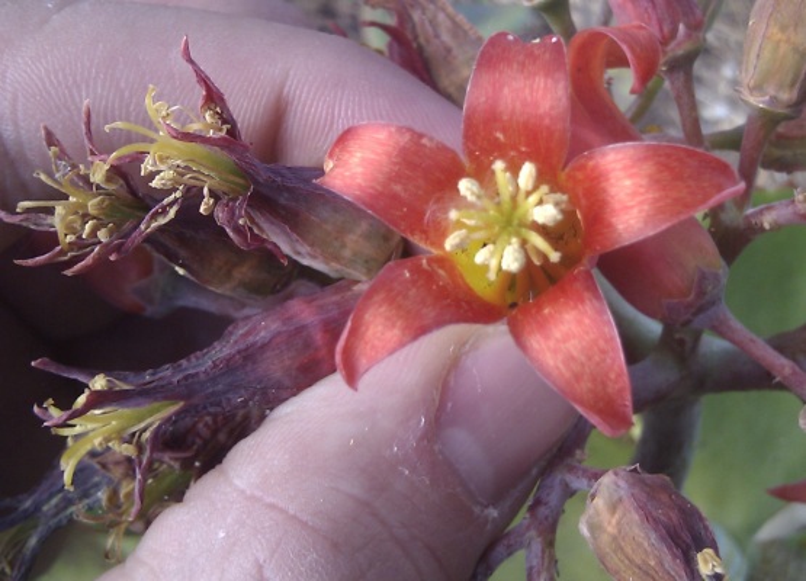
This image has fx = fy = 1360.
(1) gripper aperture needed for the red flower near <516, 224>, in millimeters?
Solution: Roughly 34 mm
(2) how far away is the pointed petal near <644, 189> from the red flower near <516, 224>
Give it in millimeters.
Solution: Roughly 15 mm
